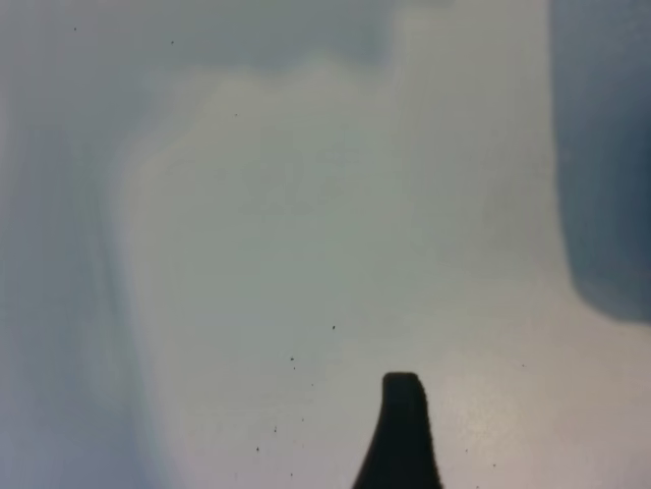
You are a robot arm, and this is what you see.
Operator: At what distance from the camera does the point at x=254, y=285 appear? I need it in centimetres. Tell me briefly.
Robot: Around 26.0 centimeters.
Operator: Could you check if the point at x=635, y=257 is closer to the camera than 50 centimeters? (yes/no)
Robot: Yes.
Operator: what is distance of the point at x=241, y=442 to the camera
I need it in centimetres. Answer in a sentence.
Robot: That's 27.3 centimeters.
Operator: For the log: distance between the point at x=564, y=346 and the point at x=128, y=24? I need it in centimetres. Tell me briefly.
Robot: Around 25.5 centimeters, point to point.
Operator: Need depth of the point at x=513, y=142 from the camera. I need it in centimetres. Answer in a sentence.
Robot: It's about 23.8 centimeters away.
